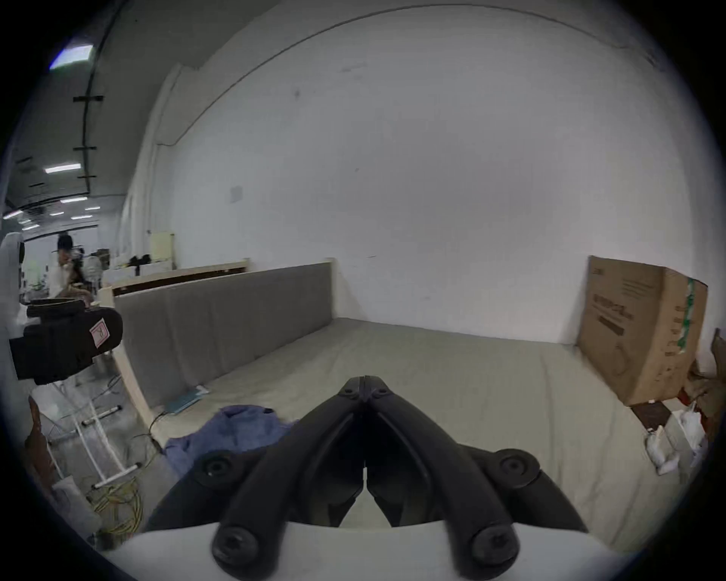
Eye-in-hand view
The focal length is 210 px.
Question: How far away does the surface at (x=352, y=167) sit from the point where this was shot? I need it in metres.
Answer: about 1.167 m

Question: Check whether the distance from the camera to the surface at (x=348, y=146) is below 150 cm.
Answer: yes

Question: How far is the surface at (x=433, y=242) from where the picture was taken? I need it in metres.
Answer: about 1.073 m

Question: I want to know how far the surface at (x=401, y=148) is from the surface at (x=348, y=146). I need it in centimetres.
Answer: about 33.9 cm

